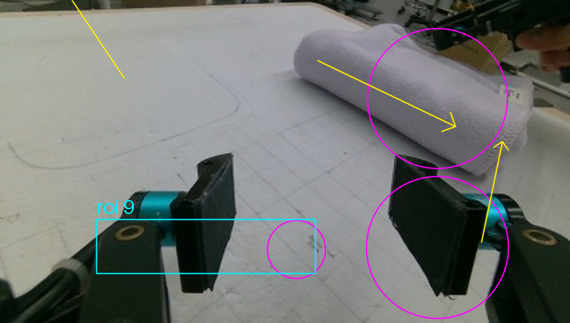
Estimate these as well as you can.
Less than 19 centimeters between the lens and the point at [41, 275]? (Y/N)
Y

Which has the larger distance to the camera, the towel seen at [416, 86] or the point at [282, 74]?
point at [282, 74]

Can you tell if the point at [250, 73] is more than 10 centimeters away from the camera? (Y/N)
Y

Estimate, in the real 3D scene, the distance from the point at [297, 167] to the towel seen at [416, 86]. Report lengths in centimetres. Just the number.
11.2

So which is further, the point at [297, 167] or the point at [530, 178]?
point at [530, 178]

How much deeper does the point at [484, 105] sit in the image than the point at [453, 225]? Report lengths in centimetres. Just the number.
13.4

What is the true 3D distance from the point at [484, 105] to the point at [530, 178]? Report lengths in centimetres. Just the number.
8.6

